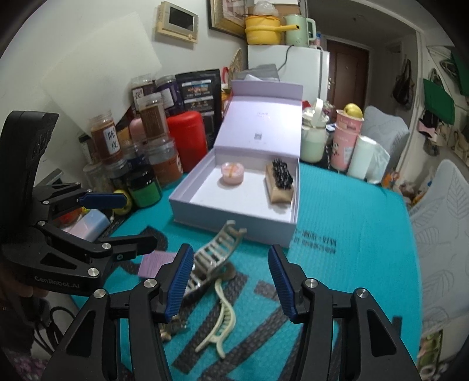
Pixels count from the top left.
If the camera fired its flash, would the purple card at (152, 262) catch less of that light than the red canister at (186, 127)?
a. yes
b. no
b
If a sonar at the camera pinged, whose echo would come back last, the purple card at (152, 262) or the red canister?
a. the purple card
b. the red canister
b
If the camera had to dodge the purple card at (152, 262), which way should it dodge, right or left?
a. left
b. right
b
